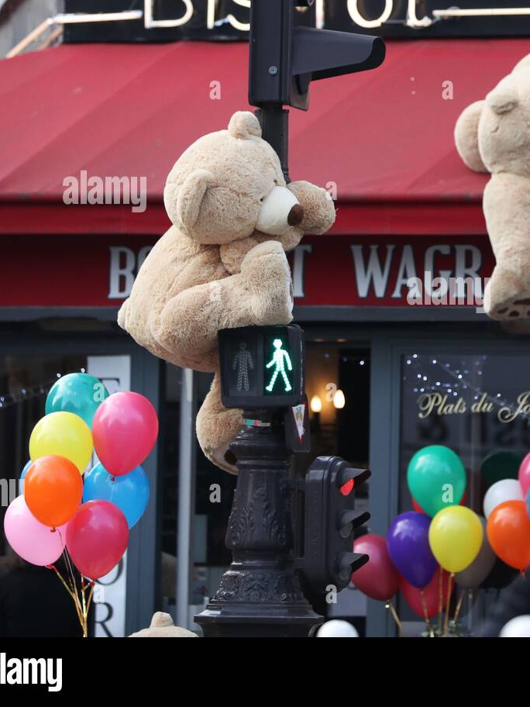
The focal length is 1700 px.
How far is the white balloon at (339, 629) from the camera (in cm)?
704.3
